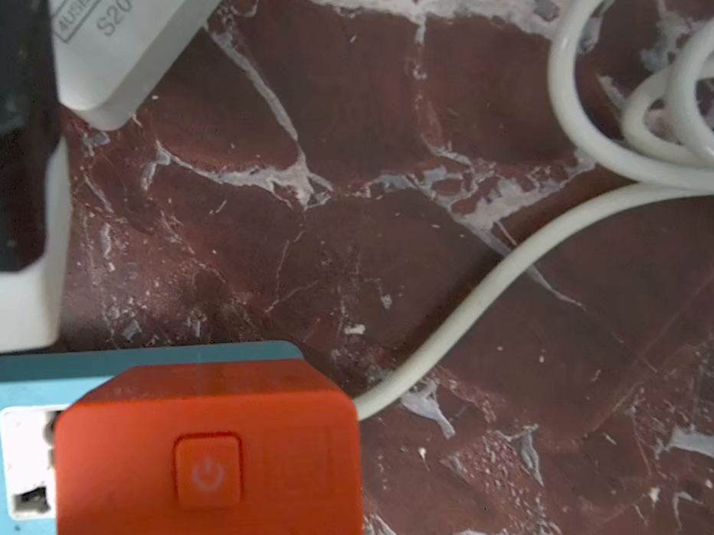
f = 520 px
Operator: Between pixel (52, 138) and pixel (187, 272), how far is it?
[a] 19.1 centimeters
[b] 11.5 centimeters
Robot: [b] 11.5 centimeters
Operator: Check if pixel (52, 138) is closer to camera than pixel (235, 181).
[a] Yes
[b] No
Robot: [a] Yes
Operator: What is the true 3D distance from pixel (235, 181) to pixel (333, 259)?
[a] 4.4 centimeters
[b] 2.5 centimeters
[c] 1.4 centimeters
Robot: [a] 4.4 centimeters
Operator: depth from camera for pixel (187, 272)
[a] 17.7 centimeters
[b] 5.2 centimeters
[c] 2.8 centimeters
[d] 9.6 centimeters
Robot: [a] 17.7 centimeters
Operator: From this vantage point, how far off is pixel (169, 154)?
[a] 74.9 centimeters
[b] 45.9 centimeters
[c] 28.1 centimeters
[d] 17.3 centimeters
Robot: [d] 17.3 centimeters
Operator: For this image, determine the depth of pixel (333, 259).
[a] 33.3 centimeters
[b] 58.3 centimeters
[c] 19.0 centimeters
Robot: [c] 19.0 centimeters
